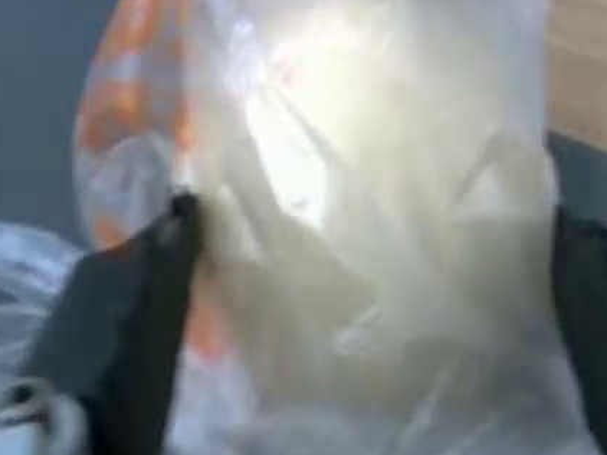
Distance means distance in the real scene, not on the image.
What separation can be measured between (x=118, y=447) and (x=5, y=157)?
102 mm

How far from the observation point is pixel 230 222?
11.9 centimetres

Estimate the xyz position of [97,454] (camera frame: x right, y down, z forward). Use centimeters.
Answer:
(-2.5, 2.0, 8.3)

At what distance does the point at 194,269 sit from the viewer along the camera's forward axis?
0.12 metres

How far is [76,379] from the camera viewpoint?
0.09 metres

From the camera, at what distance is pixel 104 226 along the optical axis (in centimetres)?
14.1

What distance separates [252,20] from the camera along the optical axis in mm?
125

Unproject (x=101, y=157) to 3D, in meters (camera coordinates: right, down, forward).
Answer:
(-0.041, -0.011, 0.144)

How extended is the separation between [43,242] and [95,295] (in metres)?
0.06

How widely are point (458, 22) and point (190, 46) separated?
4.9 cm

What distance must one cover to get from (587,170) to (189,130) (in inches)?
3.88

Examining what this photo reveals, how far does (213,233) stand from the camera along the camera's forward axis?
0.12 metres

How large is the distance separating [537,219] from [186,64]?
6.8 centimetres

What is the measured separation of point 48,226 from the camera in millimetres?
157

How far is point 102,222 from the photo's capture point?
0.14m

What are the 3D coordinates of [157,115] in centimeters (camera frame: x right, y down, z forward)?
(-2.9, -1.7, 14.0)

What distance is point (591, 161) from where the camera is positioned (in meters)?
0.17
